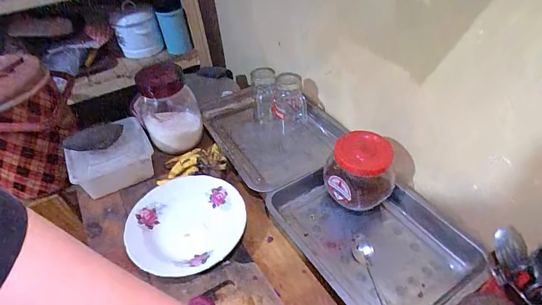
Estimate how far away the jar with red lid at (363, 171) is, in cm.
61.1
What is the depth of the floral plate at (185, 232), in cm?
60.3
